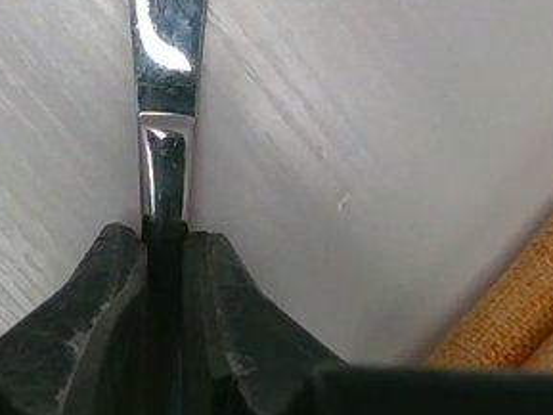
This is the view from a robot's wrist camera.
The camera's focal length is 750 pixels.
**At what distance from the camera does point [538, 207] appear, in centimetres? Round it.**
It's 16 cm away.

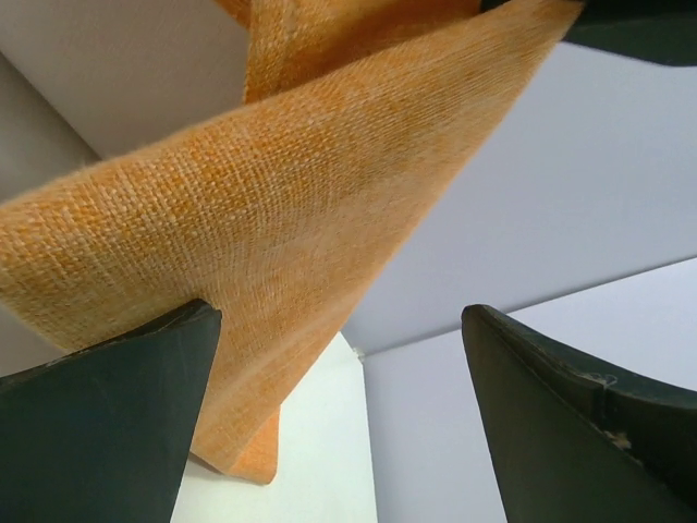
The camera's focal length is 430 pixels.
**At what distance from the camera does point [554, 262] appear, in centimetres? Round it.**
It's 71 cm away.

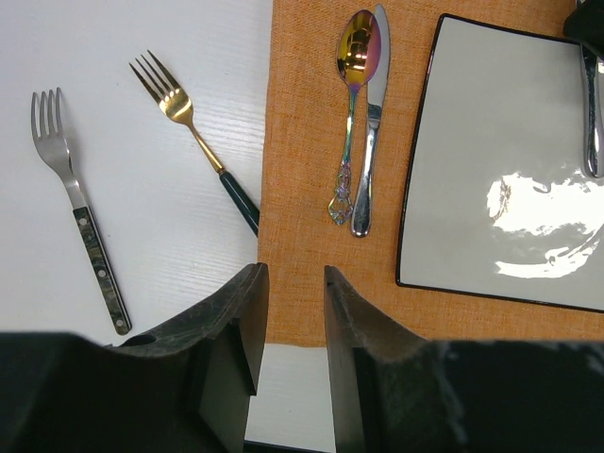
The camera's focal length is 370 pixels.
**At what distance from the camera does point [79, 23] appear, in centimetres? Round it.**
It's 29 cm away.

